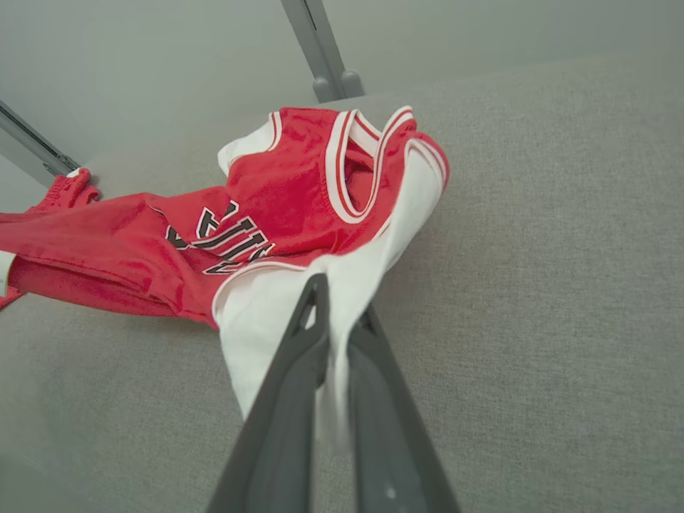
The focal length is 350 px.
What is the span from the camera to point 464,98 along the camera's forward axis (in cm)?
37.1

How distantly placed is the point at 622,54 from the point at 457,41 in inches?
14.82

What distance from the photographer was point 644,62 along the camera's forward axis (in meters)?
0.326

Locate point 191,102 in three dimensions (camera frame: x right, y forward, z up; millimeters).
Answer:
(-392, 884, 401)

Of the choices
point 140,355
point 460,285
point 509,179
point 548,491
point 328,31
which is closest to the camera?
point 548,491

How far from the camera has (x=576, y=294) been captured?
231 millimetres

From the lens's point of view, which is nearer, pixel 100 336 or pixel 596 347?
pixel 596 347

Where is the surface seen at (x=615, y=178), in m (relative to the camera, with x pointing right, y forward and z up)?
(0.199, 0.265, 0.057)

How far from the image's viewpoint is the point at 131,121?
38.46 inches

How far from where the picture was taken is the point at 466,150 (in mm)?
323

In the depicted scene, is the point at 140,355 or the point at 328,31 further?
the point at 328,31

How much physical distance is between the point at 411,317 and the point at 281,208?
14.4 cm

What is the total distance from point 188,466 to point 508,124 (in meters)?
0.395

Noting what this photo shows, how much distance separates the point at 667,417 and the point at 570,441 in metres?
0.050

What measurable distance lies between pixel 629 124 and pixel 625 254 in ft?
0.413

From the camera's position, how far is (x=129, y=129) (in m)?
1.008

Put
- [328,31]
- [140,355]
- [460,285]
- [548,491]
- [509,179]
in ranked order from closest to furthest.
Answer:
[548,491], [460,285], [509,179], [140,355], [328,31]

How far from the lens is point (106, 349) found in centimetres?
34.4

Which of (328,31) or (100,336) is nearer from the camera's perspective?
(100,336)

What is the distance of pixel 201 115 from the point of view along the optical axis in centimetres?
91.2

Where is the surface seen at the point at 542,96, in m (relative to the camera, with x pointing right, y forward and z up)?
(0.186, 0.335, 0.149)

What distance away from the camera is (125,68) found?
2.726 ft

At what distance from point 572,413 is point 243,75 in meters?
0.857
